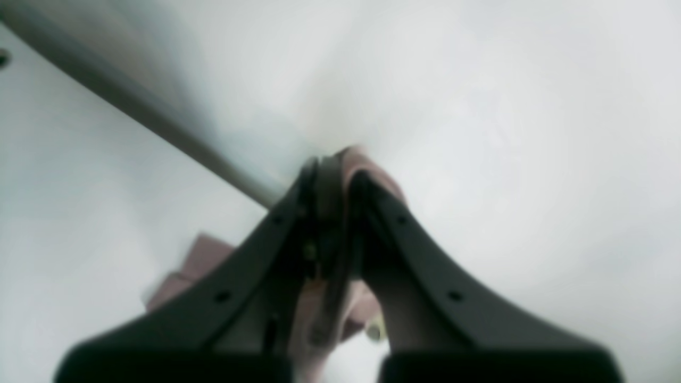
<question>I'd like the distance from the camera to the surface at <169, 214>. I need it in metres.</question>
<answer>0.563 m</answer>
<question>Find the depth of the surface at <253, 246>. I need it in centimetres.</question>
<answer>7.5 cm</answer>
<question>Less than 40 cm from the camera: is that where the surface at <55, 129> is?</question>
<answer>nope</answer>
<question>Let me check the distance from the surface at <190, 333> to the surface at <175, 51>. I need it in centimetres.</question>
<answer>64.6 cm</answer>
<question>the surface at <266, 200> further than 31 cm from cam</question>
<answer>yep</answer>
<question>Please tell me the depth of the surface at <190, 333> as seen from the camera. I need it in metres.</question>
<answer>0.050 m</answer>
